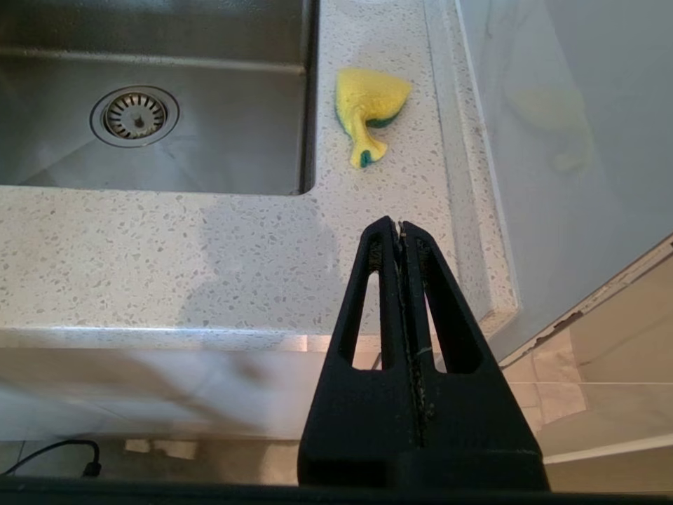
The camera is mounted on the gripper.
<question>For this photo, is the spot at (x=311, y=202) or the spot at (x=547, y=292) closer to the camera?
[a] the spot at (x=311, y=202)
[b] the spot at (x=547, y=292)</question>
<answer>b</answer>
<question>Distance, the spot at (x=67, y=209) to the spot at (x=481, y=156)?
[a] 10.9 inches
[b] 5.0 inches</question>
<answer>a</answer>
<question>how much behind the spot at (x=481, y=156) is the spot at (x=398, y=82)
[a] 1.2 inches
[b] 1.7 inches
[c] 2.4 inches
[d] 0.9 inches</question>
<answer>c</answer>
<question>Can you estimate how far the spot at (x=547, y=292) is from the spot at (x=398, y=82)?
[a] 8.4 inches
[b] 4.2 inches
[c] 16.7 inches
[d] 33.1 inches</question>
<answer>a</answer>
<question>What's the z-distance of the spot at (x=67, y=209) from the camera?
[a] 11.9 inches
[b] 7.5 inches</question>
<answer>a</answer>
